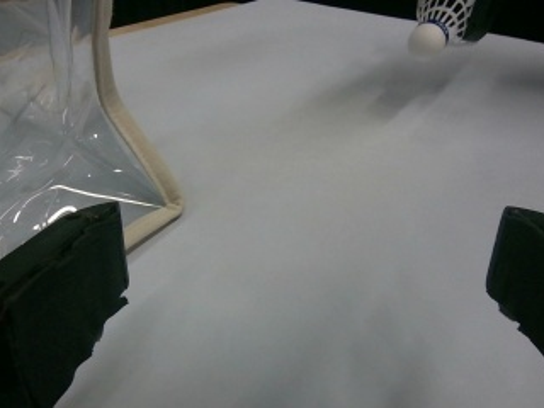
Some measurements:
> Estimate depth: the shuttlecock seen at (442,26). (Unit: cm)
Seen from the camera, the shuttlecock seen at (442,26) lies at a depth of 26.3 cm.
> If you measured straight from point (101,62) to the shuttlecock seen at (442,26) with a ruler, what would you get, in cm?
The segment joining point (101,62) and the shuttlecock seen at (442,26) has a length of 23.0 cm.
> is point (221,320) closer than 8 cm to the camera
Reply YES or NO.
NO.
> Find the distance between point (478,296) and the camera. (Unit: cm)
From the lens, point (478,296) is about 16.8 cm away.
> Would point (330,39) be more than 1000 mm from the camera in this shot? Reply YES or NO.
NO.
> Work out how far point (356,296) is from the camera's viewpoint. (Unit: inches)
From the viewpoint of this photo, point (356,296) is 6.5 in away.
